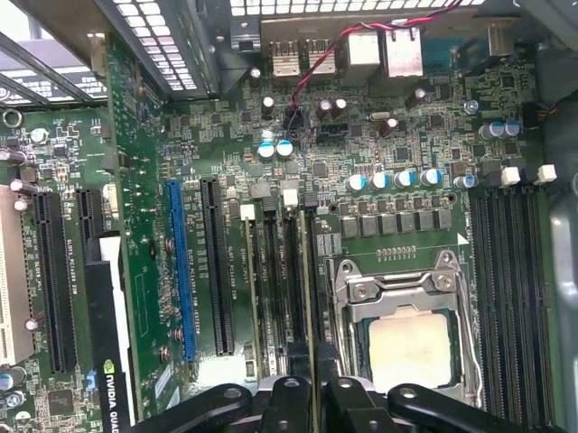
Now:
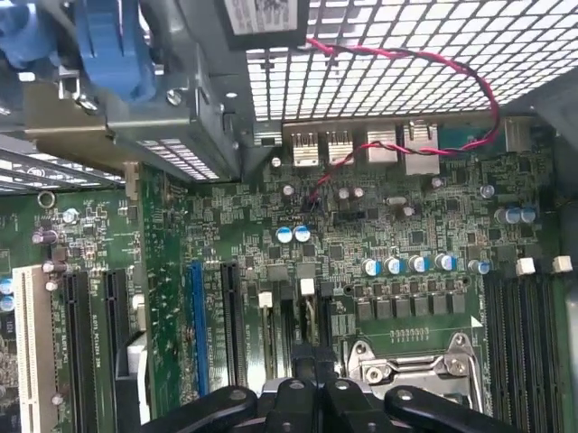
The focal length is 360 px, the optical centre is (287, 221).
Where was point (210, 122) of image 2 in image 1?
out of view
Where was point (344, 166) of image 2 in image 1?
[326, 79]
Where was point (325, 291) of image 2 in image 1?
[309, 203]
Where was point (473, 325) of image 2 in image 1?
[460, 242]
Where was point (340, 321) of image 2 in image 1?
[326, 240]
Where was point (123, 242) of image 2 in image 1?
[97, 162]
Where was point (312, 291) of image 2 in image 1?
[295, 202]
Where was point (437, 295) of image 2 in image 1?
[423, 212]
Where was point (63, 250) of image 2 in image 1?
[33, 171]
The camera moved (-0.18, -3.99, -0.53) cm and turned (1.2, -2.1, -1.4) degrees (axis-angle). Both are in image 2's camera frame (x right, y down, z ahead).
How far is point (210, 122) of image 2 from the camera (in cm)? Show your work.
Same point in image 1: out of view, so can't triangulate
Depth ≈ 10.3 cm
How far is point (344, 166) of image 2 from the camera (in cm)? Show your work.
Same point in image 1: (326, 79)
Lens distortion: small
Without the rotation = (326, 79) rotated by (-1.2, 2.1, 1.4) degrees = (342, 88)
Parallax in y = 88 - 166 = -78 px
Pixels from centre = 88 - 221 = -133 px
Depth = (focal length × move down - pixels from centre × move ahead) / parallax = (360 × (-3.99) - (-133) × (-0.53)) / (-78) = (-1436.4 - 70.49) / (-78) = -1506.89 / (-78) = 19.3 cm
